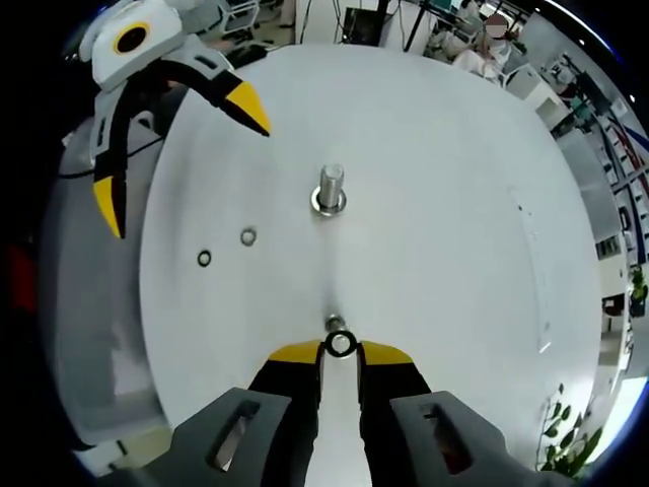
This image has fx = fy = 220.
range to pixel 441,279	0.219m.
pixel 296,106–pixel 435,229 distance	0.262m.
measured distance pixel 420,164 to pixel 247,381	0.330m.
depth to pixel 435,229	0.234m.
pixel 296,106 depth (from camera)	0.268m.
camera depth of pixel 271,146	0.245m.
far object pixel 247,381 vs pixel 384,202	Pixel 384,202.
